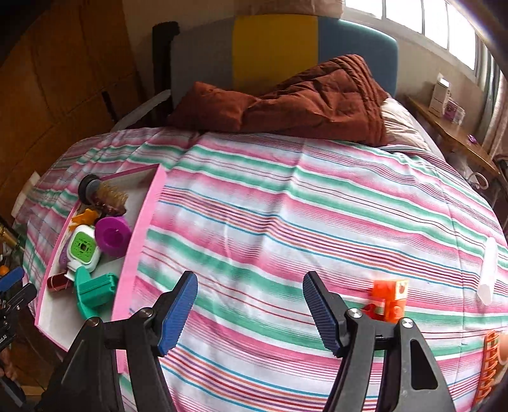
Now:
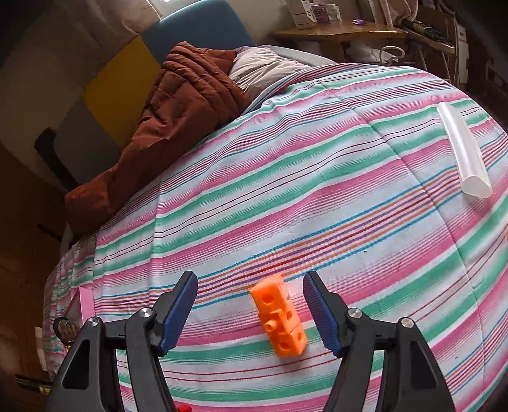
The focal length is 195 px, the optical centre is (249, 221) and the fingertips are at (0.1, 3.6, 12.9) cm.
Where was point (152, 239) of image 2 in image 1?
[288, 180]
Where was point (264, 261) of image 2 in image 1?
[381, 252]
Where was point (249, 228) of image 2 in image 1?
[375, 226]
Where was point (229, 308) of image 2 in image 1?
[347, 270]
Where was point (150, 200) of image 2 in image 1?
[289, 150]
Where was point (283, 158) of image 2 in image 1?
[404, 200]
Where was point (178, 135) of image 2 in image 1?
[338, 125]
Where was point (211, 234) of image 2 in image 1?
[347, 212]
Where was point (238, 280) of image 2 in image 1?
[361, 254]
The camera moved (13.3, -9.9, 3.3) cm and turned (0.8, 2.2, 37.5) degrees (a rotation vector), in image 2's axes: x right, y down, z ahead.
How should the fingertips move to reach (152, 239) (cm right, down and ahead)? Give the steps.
Same point in image 1: (288, 180)
Lens distortion: too large to triangulate
Depth ≈ 24.4 cm
Right of the camera ≈ -13.3 cm
Down from the camera ≈ 2.5 cm
Offset = (right, down, depth) − fingertips = (-13.3, 2.5, 24.4) − (0.1, 3.6, 12.9) = (-13.4, -1.1, 11.5) cm
Between the fingers? no
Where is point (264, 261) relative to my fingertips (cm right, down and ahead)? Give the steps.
Same point in image 1: (381, 252)
Lens distortion: too large to triangulate
Depth ≈ 17.3 cm
Right of the camera = (x − centre x) × depth / focal length = (264 − 249) × 17.3 / 195 = 1.3 cm
Down from the camera = (y − centre y) × depth / focal length = (261 − 221) × 17.3 / 195 = 3.5 cm
Offset = (right, down, depth) − fingertips = (1.3, 3.5, 17.3) − (0.1, 3.6, 12.9) = (1.2, -0.1, 4.4) cm
Between the fingers? no
